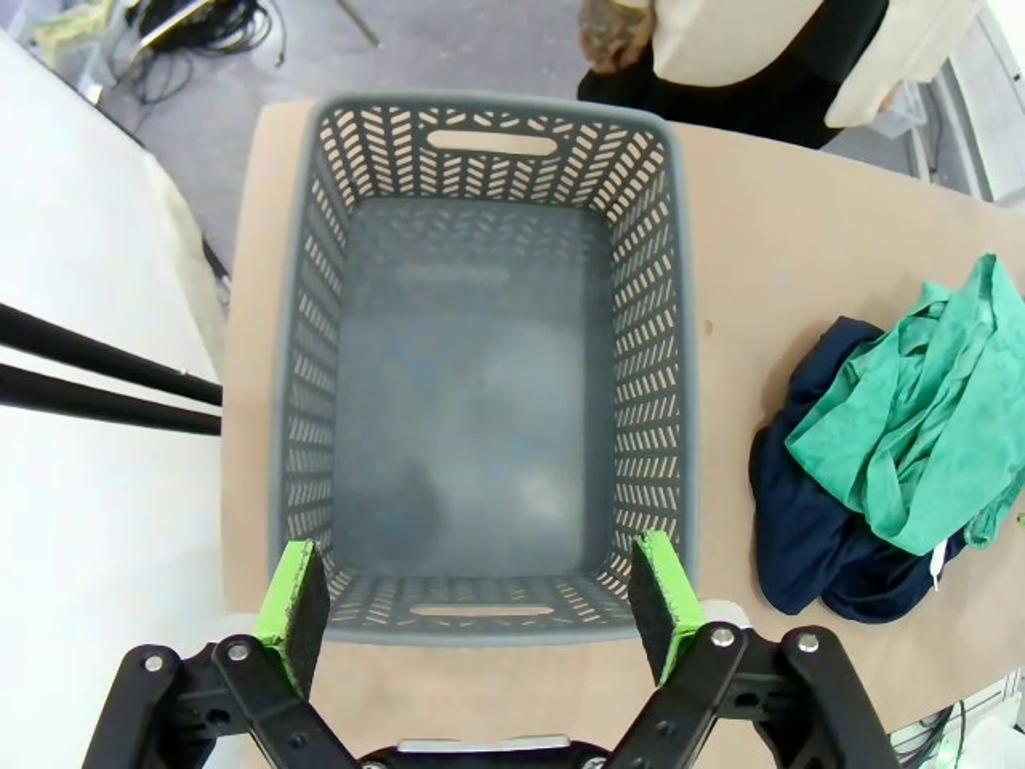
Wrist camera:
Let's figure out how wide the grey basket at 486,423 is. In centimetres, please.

My estimate is 22.3 cm.

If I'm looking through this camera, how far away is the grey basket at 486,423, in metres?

I'd estimate 0.414 m.

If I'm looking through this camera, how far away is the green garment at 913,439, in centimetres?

37.2 cm or so.

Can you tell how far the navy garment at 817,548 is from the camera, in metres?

0.394 m from the camera.

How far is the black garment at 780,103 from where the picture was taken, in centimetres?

It's roughly 60.4 cm from the lens.

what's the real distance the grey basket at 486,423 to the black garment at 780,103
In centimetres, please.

The distance is about 54.8 cm.

